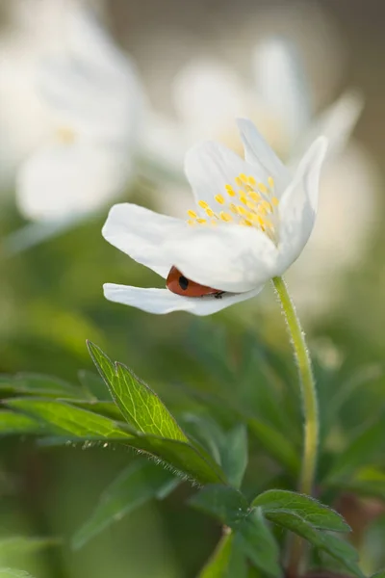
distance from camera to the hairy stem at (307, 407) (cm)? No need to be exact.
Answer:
The depth is 13 cm.
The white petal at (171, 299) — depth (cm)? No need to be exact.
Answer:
I'd estimate 13 cm.
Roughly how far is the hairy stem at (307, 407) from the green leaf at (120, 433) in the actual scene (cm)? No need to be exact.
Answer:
My estimate is 2 cm.
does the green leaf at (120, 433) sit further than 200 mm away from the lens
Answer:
No.
